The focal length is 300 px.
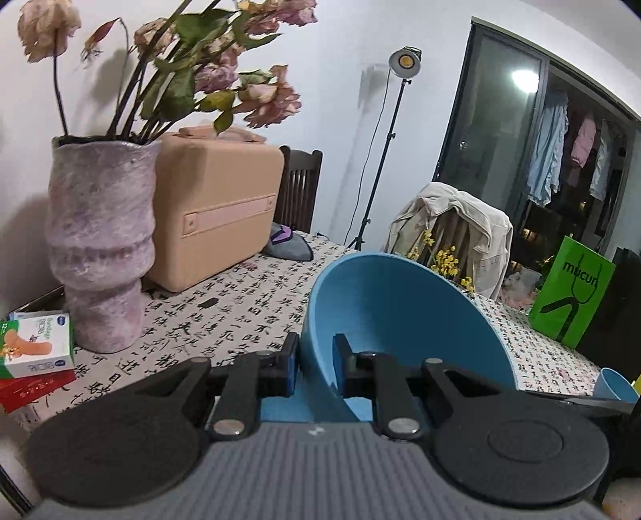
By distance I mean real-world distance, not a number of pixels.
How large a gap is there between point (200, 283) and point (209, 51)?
36.9 cm

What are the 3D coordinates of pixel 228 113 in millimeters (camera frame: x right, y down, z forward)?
(-99, -169, 291)

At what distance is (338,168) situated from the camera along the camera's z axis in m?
1.78

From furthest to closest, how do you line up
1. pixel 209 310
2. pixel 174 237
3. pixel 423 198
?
pixel 423 198, pixel 209 310, pixel 174 237

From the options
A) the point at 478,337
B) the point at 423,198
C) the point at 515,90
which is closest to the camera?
the point at 478,337

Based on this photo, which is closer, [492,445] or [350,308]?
[492,445]

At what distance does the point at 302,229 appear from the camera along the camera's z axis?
4.405 ft

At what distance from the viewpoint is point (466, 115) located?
5.938 ft

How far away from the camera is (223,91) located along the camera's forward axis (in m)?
0.28

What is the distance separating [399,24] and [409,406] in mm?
2450

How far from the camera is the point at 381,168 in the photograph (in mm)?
1841

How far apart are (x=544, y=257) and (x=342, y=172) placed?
2.82 metres

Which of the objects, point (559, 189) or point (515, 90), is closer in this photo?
point (515, 90)

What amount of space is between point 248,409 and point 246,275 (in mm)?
522

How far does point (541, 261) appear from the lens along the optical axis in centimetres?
293.6

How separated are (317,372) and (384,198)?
1.93 m

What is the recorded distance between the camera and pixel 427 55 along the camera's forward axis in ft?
5.38

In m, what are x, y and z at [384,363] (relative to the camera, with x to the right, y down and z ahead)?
(0.023, 0.033, 0.097)

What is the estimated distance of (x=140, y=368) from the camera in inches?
11.67

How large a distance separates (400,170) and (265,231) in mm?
1502

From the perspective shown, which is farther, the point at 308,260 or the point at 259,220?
the point at 308,260

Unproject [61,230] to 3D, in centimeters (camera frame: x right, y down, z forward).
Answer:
(-24.8, -3.5, 21.0)

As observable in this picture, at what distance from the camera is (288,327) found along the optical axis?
0.46m
